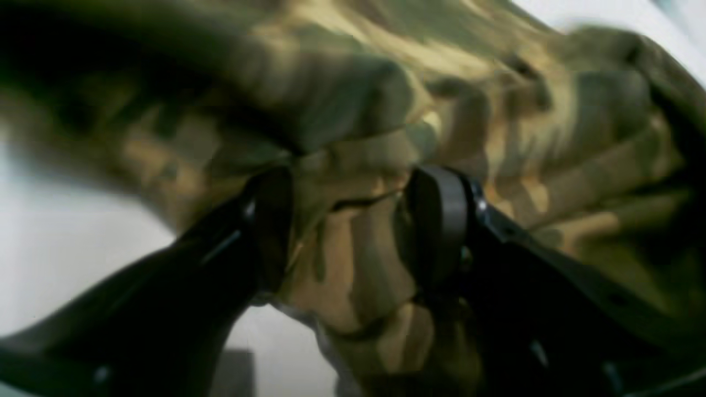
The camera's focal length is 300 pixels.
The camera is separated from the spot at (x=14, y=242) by 8.0 cm.
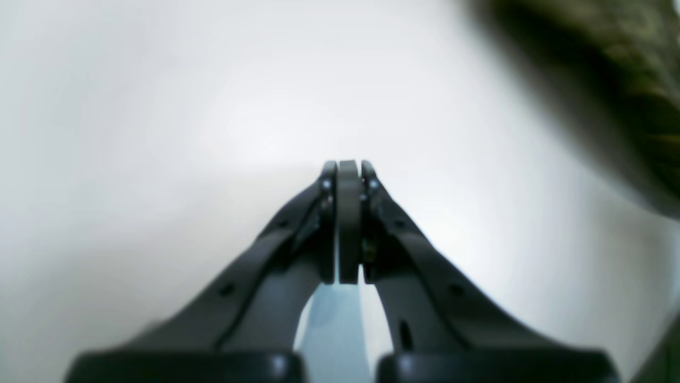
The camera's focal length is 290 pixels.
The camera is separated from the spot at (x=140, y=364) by 3.8 cm.
